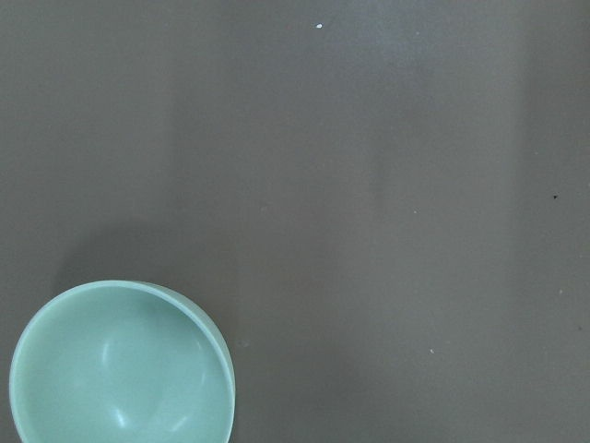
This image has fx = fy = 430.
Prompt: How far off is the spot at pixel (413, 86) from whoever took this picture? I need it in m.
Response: The camera is 0.270 m from the spot at pixel (413, 86).

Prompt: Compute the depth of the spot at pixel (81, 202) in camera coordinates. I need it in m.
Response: Its depth is about 0.296 m.

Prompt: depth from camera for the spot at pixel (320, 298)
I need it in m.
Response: Approximately 0.285 m.

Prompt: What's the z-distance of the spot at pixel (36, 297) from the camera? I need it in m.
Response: About 0.305 m.

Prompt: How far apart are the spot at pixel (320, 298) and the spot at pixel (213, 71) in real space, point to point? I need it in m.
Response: My estimate is 0.166 m.

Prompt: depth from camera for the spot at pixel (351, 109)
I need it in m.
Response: 0.275 m from the camera.

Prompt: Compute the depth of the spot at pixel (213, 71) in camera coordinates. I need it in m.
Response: 0.281 m from the camera.

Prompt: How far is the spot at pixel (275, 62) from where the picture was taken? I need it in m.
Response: It's about 0.277 m away.

